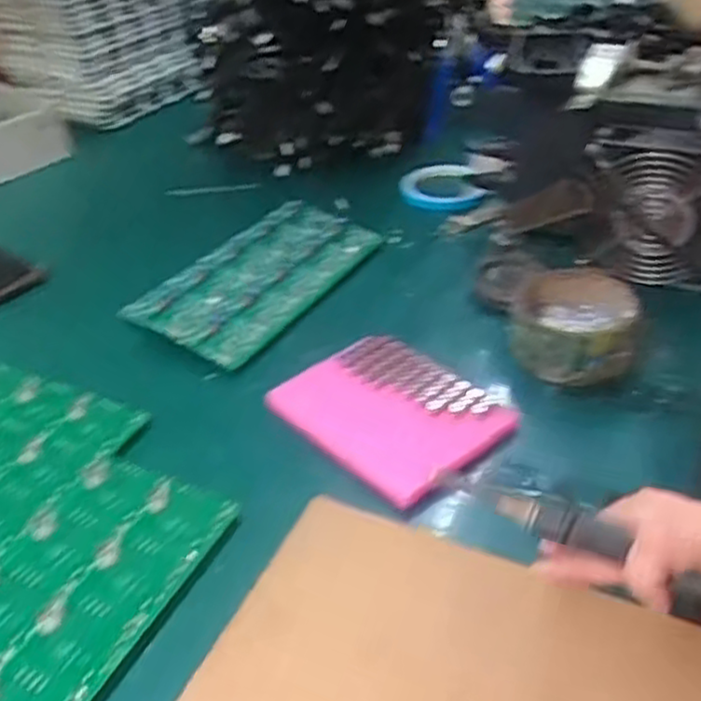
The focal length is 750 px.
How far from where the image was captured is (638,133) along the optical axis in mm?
586

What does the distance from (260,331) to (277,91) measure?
0.940 ft

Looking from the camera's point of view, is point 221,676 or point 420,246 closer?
point 221,676

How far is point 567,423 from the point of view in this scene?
51.0 cm

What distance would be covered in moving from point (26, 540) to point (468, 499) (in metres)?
0.269

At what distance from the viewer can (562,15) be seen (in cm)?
113.8

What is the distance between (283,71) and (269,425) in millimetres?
383

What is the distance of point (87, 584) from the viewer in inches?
16.54

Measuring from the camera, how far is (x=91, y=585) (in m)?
0.419

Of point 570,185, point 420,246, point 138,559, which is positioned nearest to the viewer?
point 138,559

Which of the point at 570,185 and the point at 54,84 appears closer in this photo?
the point at 570,185

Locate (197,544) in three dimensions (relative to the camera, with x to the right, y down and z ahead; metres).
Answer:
(-0.091, 0.115, 0.440)

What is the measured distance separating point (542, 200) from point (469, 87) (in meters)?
0.112

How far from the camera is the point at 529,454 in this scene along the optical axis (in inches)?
19.34

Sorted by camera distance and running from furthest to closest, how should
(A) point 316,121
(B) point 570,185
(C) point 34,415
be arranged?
(A) point 316,121 > (B) point 570,185 > (C) point 34,415

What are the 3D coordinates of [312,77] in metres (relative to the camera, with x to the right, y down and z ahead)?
(-0.037, -0.265, 0.724)

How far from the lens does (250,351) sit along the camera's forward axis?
578mm

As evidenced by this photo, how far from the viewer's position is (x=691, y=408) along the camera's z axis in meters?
0.518

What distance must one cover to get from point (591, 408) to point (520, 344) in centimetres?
6.9

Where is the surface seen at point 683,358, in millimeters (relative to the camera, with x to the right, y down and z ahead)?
(248, 6, 555)

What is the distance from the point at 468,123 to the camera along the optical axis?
2.260 ft

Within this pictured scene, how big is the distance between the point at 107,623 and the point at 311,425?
179 mm
